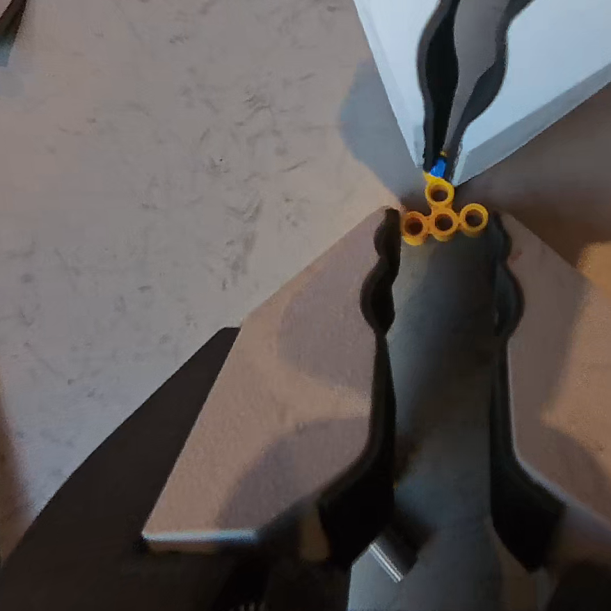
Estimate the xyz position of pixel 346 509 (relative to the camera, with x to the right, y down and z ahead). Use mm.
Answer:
(6, 25, 72)

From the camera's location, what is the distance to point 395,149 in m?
0.155

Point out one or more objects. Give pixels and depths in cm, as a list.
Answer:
- grey table (154, 51): 17.6 cm

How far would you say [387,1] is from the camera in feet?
0.309

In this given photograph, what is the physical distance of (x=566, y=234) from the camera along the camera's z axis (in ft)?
0.458

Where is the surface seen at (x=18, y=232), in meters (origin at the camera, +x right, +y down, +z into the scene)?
(-0.074, -0.022, 0.180)

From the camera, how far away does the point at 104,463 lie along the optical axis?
82 millimetres

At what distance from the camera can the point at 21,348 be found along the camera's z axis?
176 millimetres

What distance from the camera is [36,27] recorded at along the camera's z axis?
0.612ft

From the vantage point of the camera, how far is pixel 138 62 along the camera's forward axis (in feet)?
0.582

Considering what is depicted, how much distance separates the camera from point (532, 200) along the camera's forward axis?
14.3 cm
